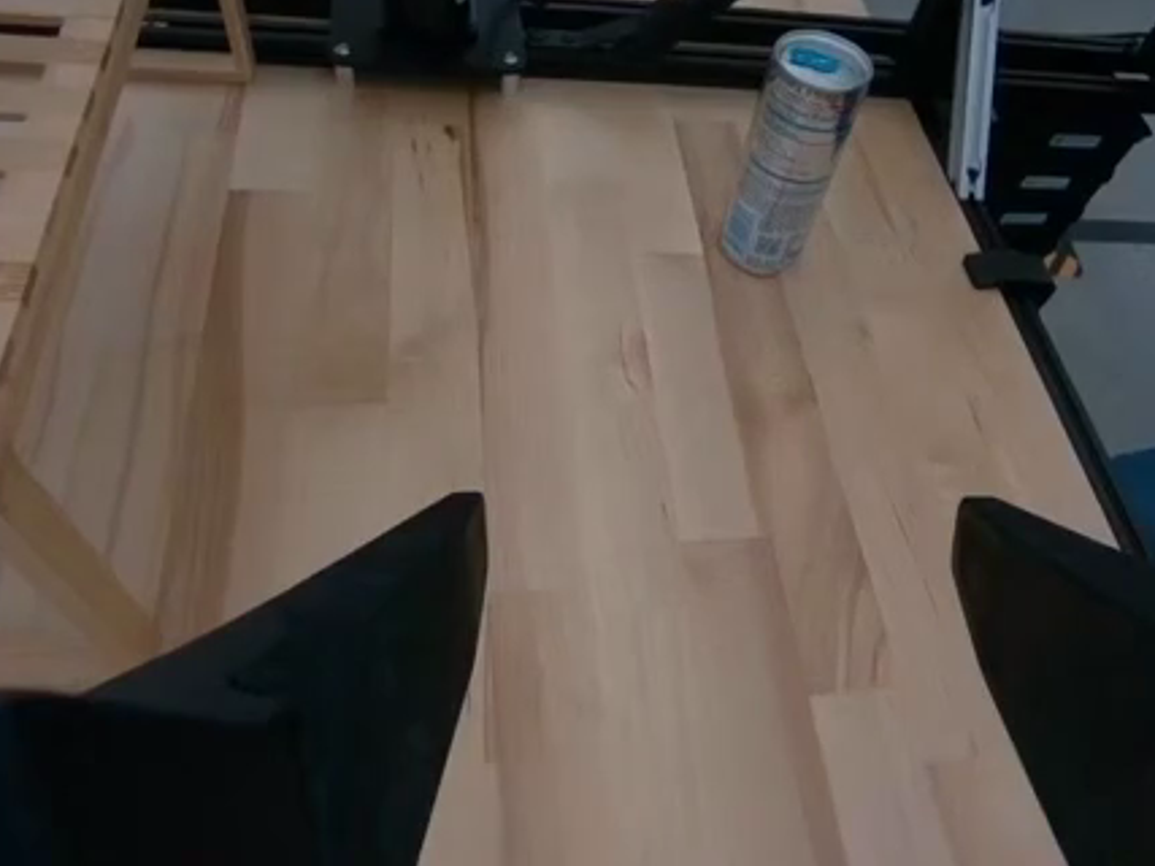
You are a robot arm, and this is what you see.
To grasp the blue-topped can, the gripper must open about 5.0 centimetres.
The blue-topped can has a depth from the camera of 46.3 centimetres.
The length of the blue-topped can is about 14.1 centimetres.
